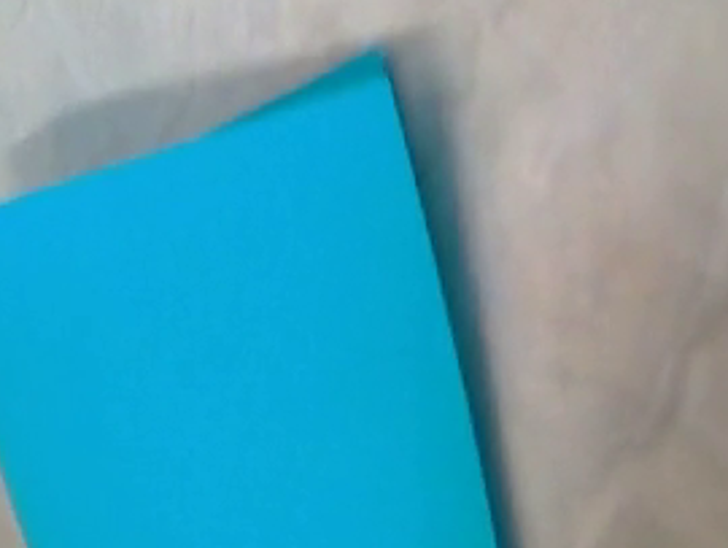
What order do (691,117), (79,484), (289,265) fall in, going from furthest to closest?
(79,484)
(289,265)
(691,117)

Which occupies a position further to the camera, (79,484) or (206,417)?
(79,484)

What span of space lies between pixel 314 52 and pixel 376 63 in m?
0.01

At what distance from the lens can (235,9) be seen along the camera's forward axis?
0.12 metres

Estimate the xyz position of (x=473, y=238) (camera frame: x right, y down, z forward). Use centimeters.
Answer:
(1.0, -0.3, 9.2)

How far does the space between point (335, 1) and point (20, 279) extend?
5.6 cm

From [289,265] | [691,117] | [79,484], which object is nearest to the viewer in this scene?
[691,117]

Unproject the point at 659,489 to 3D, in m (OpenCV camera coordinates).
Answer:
(0.023, 0.017, 0.079)

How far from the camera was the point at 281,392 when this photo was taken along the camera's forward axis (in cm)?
10.8

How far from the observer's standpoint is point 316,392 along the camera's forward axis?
104 mm

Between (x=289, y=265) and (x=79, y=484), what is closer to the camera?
(x=289, y=265)

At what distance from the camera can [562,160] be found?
0.08 m

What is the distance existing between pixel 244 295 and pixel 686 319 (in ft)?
0.16

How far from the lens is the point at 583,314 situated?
8.3cm

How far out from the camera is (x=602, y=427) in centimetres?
8.3

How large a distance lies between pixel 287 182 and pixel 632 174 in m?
0.04

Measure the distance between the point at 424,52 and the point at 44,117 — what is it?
8.4 cm

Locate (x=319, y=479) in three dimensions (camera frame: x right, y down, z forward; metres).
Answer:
(-0.004, 0.021, 0.107)

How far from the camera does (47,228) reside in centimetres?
12.9

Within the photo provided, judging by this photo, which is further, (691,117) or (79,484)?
(79,484)

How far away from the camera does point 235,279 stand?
0.11 m

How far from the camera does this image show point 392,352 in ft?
0.32
